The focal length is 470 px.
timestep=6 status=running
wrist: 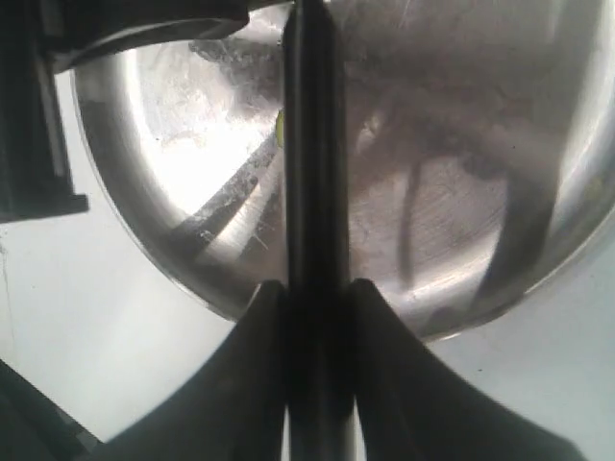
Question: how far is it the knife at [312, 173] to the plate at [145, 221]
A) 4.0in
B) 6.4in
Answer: B)

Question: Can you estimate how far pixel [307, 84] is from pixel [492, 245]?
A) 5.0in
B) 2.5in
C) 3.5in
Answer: A)

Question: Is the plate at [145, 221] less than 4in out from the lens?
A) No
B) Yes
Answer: A)

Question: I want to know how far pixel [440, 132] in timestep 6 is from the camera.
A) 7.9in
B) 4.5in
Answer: A)

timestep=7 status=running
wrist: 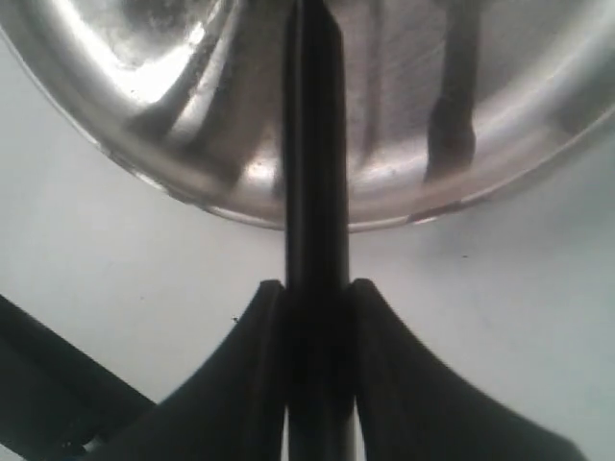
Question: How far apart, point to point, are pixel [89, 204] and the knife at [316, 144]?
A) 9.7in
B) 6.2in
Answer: B)

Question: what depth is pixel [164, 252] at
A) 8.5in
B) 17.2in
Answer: A)

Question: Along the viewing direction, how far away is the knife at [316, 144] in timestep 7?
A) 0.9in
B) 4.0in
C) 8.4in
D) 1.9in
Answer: B)

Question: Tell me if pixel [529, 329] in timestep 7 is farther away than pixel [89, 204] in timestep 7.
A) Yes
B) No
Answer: B)

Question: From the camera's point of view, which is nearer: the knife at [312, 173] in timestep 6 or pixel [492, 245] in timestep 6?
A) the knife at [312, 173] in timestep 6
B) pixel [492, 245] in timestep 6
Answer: A)

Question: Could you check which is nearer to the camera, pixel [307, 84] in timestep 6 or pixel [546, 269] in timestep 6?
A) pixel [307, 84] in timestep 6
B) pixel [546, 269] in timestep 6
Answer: A)

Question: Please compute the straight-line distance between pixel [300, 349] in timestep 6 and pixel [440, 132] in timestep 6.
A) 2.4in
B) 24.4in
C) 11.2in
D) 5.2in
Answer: D)

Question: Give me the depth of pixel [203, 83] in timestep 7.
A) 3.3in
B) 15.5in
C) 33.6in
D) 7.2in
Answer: D)

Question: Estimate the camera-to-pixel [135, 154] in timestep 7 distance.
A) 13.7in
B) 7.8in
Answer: B)

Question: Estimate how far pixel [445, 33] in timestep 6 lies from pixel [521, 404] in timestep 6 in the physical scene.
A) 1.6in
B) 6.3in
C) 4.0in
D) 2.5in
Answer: B)

